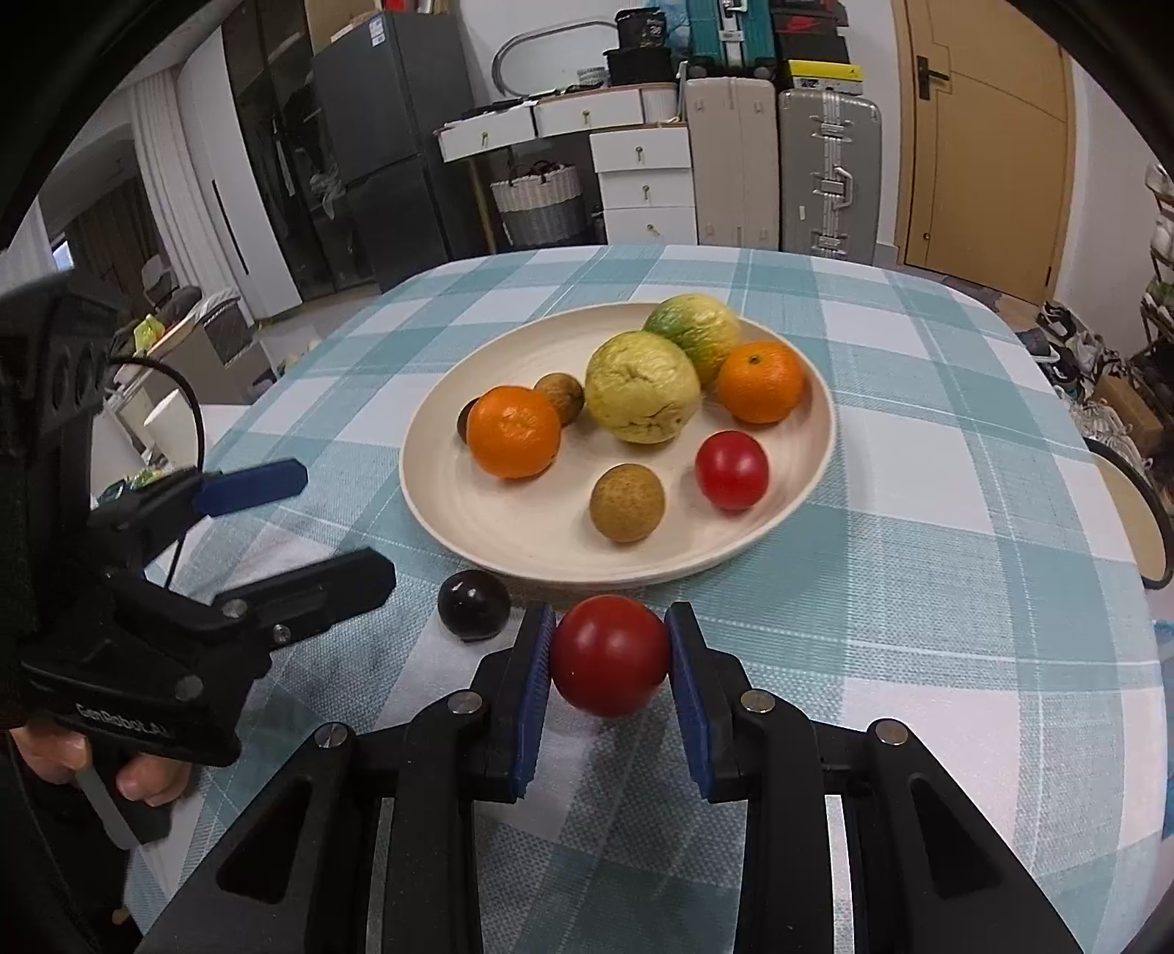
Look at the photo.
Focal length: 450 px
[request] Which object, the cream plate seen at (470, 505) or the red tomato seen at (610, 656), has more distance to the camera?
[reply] The cream plate, it's more distant.
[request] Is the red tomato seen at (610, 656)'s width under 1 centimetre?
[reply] no
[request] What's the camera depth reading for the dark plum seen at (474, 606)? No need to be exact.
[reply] The camera is 14 centimetres from the dark plum seen at (474, 606).
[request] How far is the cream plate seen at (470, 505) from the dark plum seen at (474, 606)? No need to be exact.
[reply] Somewhere around 6 centimetres.
